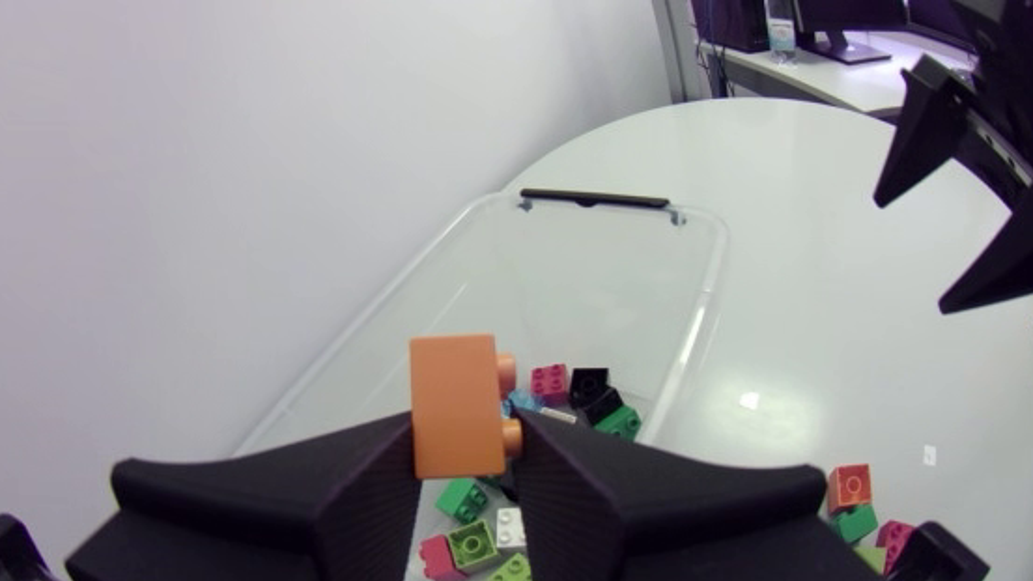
Input: What gripper opening do I need for the orange brick at [454, 361]?
Output: 1.8cm
Input: How far apart, point to point, are the pink brick at [441, 570] and the orange brick at [454, 361]?
Output: 24.0cm
Input: How long do you think the orange brick at [454, 361] is?
Output: 3.0cm
